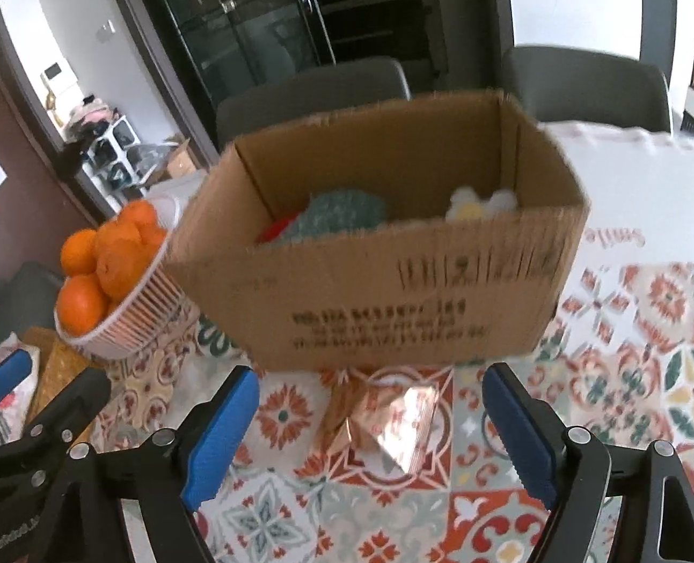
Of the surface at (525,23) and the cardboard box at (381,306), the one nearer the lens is the cardboard box at (381,306).
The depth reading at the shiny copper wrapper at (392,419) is 21.1 centimeters.
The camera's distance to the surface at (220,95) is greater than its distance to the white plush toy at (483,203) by 114.3 centimeters.
